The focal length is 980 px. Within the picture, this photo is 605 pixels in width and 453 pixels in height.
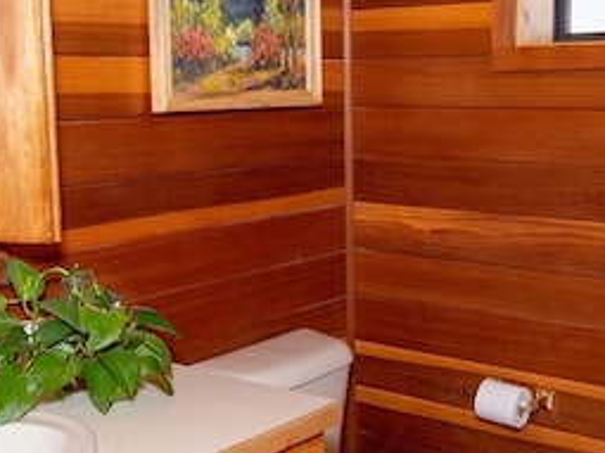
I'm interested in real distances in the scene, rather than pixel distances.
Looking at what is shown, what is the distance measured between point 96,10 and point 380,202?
42.0 inches

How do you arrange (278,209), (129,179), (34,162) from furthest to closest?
(278,209) → (129,179) → (34,162)

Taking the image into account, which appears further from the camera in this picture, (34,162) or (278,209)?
(278,209)

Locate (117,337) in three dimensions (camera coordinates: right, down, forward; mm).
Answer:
(-347, 208, 1817)

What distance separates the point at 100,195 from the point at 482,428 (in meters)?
1.24

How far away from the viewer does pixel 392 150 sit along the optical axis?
2.75 metres

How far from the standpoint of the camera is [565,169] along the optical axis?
2445 millimetres

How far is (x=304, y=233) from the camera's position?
2.70m

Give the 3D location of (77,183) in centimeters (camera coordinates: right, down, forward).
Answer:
(-48, -9, 206)

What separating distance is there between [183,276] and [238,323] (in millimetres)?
238

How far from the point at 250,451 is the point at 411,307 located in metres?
1.17

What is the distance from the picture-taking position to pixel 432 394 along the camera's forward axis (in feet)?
9.03

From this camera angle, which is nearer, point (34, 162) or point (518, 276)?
point (34, 162)

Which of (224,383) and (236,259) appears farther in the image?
(236,259)

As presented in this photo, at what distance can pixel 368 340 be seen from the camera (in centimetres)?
287

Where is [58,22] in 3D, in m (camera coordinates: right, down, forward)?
(-0.50, -0.42, 1.98)

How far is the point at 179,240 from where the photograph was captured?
7.57ft

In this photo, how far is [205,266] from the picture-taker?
93.7 inches

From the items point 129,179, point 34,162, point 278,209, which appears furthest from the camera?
point 278,209

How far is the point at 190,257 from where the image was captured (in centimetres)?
234

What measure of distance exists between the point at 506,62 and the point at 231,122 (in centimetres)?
71

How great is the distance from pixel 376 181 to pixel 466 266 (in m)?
0.36

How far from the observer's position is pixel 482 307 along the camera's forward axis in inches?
103
